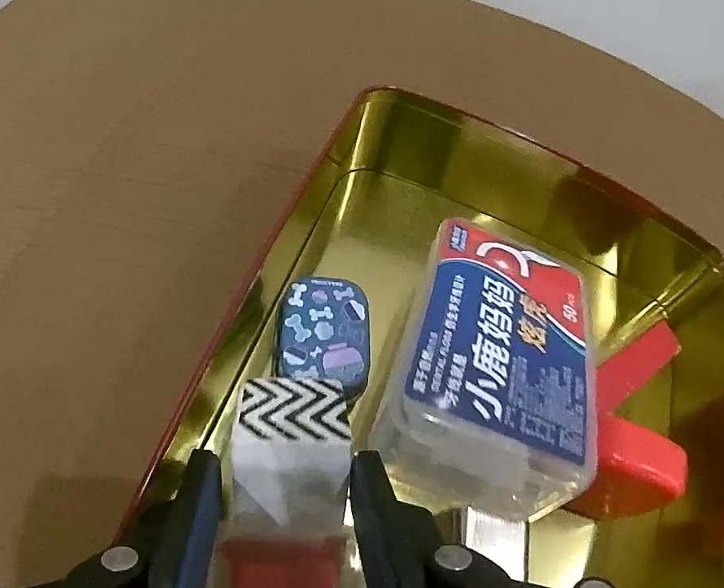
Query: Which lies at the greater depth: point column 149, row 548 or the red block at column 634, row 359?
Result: the red block at column 634, row 359
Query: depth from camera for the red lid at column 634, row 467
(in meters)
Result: about 0.129 meters
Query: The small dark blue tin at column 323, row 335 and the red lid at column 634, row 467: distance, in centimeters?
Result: about 10.8 centimeters
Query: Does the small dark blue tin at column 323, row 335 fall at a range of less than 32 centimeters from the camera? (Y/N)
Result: Y
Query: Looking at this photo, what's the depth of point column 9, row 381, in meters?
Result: about 0.155 meters
